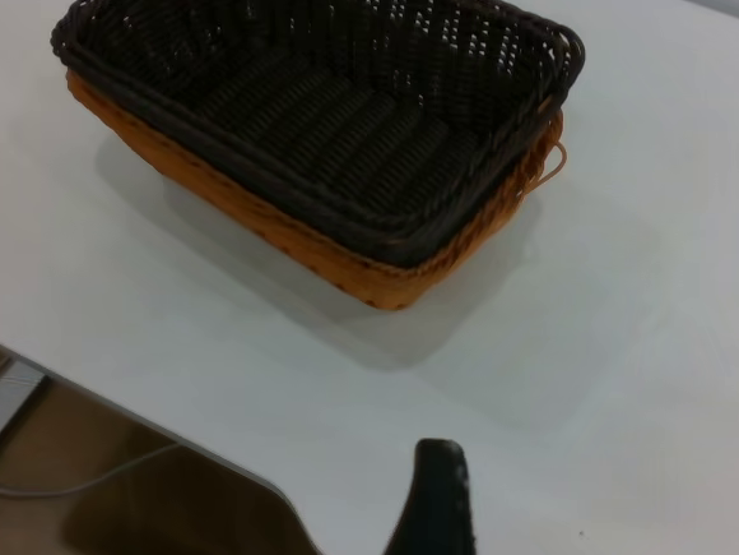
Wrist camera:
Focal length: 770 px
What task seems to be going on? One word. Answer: Stacking
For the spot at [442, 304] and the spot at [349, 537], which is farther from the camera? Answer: As for the spot at [442, 304] and the spot at [349, 537], the farther away is the spot at [442, 304].
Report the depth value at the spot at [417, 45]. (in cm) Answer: Relative to the camera, the spot at [417, 45] sits at a depth of 54.5cm.
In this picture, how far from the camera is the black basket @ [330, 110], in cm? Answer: The estimated depth of the black basket @ [330, 110] from the camera is 58.7cm.
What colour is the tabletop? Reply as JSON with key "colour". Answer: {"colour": "white"}
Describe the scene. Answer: A dark woven basket sits inside an orange-brown one on a white table. A dark gripper finger pokes in at the bottom of the view. Past the table's edge at the lower left, a brown floor and a thin cable are visible.
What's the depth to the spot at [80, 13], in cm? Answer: The spot at [80, 13] appears at a camera distance of 49.9cm.
